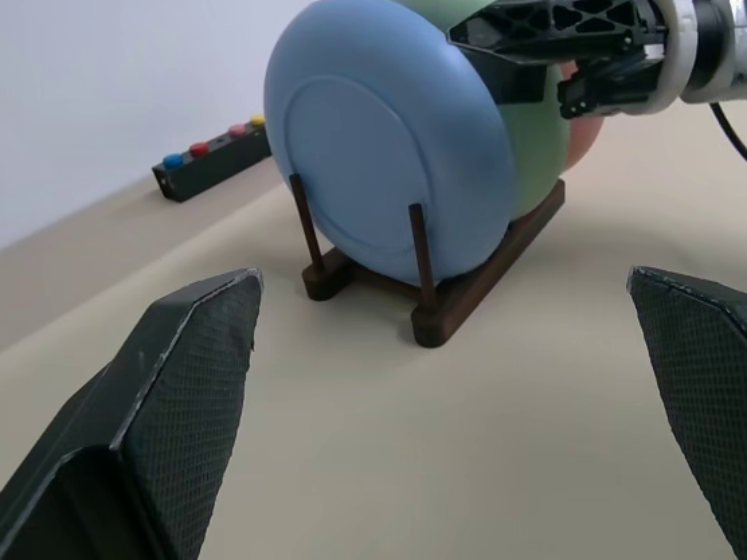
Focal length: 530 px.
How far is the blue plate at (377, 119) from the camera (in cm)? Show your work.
Real span ≈ 18.1 cm
Edge pixels: (304, 11), (476, 266)
Span in pixels = √((476 − 304)² + (266 − 11)²) = 308 px
Depth = focal length × real span / span in pixels = 530 × 18.1 / 308 = 31.1 cm
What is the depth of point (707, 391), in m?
0.077
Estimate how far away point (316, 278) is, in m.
0.389
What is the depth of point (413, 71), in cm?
26.6
